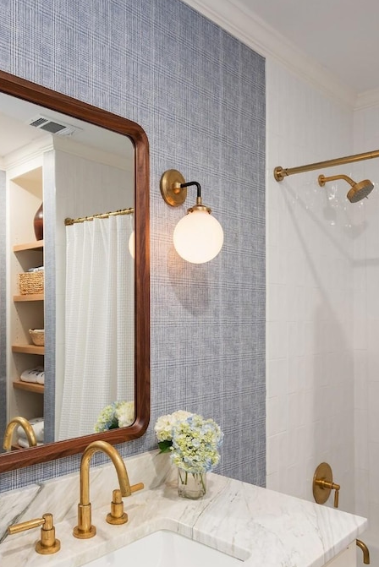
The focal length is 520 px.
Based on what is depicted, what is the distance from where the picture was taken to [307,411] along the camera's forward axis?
2259 mm

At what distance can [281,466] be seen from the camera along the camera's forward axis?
2.07m

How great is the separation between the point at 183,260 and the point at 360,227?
1.38 metres

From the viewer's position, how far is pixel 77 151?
1.40 m

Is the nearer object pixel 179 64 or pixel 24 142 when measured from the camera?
pixel 24 142

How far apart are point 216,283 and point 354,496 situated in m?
1.56

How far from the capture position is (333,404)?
246cm

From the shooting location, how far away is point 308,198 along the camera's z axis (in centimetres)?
235

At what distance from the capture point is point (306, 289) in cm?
231

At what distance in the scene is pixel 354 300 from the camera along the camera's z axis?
269cm

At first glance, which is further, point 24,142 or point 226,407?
point 226,407

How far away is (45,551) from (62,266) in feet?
2.19

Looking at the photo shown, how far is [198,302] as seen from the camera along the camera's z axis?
5.65 ft

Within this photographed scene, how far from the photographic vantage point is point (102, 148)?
4.80ft

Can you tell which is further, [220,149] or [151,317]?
[220,149]

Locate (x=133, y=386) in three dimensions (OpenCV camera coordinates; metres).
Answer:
(-0.16, 0.30, 1.49)

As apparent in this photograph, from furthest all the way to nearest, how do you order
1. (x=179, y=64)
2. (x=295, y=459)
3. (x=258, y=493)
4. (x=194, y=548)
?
1. (x=295, y=459)
2. (x=179, y=64)
3. (x=258, y=493)
4. (x=194, y=548)

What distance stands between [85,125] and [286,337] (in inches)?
47.1

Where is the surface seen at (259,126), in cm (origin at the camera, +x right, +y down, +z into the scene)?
(28, -62, 206)

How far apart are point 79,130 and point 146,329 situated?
1.91 feet

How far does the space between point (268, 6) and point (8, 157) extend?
3.96ft

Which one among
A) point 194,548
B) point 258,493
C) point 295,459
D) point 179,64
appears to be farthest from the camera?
point 295,459

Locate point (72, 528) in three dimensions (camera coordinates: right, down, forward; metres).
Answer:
(-0.28, 0.59, 1.23)
